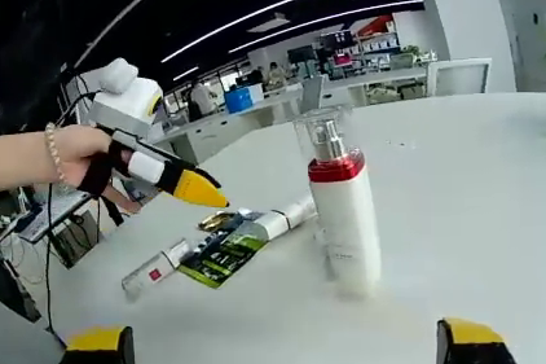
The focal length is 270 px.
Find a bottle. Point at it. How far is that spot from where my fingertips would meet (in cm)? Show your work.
Where the fingertips would meet: pixel (307, 318), depth ~ 12.8 cm
Bottle: pixel (337, 169), depth ~ 18.3 cm
Forward = object depth - fingertip depth = 18.3 - 12.8 = 5.5 cm
Right of the fingertips ~ 2.5 cm
Down from the fingertips ~ -8.1 cm
Distance = sqrt(forward**2 + right**2 + down**2) = sqrt(5.5**2 + 2.5**2 + (-8.1)**2) = 10.1 cm
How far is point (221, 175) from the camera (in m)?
0.74
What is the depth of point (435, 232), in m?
0.27
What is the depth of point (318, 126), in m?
0.18
